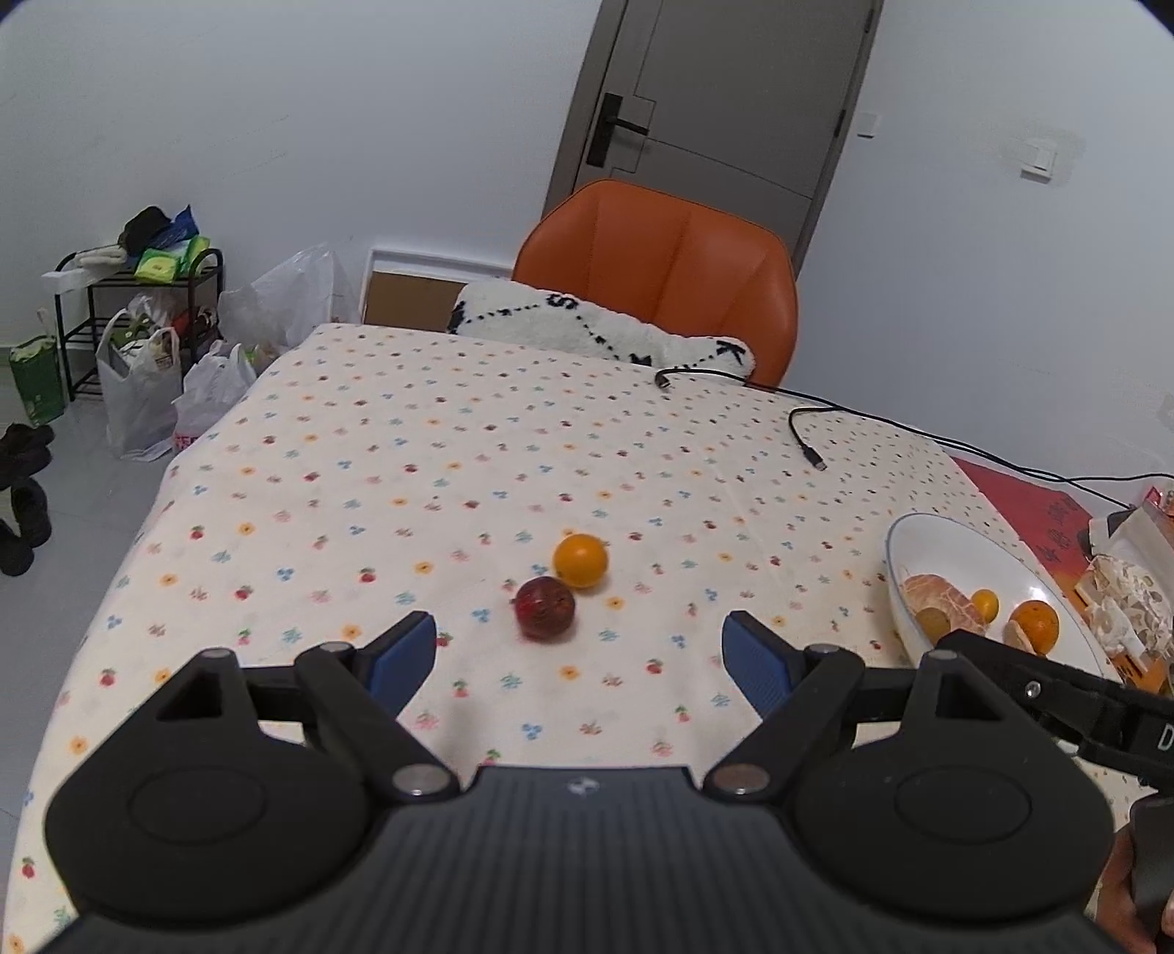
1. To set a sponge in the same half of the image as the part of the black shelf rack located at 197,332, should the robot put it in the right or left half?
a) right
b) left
b
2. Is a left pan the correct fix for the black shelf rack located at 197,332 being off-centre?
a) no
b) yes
b
